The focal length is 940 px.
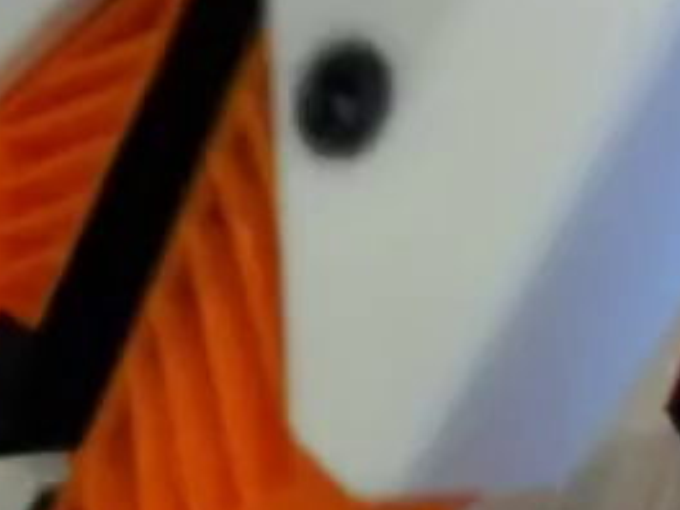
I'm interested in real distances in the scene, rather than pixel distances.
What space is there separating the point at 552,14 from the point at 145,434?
0.224 feet

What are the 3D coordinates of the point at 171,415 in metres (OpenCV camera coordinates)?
(-0.021, 0.020, 0.114)

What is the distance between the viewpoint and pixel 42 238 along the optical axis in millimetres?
141

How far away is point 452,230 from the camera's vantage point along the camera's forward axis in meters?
0.087

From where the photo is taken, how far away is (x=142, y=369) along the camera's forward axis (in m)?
0.118

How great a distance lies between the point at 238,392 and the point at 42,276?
0.157ft

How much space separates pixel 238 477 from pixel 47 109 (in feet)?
0.226

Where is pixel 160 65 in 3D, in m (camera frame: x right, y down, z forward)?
(-0.025, -0.026, 0.129)

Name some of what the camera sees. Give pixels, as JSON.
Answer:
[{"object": "orange ribbed wedge", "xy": [148, 328]}]

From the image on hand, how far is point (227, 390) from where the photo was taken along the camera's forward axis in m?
0.109

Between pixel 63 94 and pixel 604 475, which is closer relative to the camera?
pixel 63 94

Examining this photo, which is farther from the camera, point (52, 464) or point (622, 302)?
point (52, 464)

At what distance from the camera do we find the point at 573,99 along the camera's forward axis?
0.081m

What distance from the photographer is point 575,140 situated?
81 millimetres

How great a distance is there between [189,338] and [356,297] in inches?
1.27

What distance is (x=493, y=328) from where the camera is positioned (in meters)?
0.086

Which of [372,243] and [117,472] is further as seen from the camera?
[117,472]

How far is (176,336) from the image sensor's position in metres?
0.116
